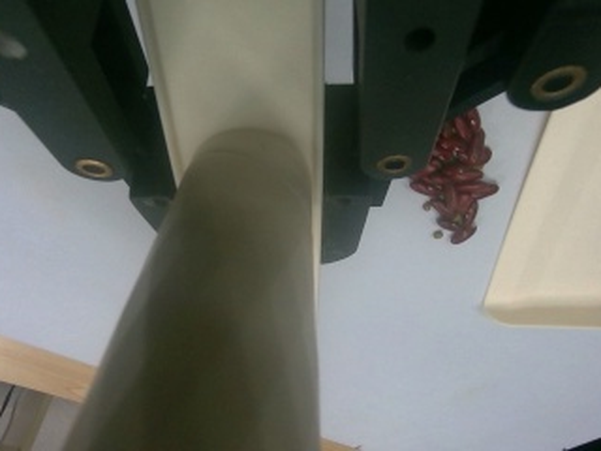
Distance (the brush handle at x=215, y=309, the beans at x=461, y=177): 18 cm
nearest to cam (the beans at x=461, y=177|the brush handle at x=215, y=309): the brush handle
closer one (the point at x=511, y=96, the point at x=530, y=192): the point at x=511, y=96
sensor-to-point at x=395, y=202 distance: 21 cm
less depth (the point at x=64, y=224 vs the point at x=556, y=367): the point at x=64, y=224
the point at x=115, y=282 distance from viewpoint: 24 cm
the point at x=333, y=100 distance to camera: 8 cm
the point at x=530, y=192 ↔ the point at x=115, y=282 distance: 24 cm
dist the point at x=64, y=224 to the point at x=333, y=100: 18 cm
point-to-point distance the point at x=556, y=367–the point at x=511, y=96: 35 cm
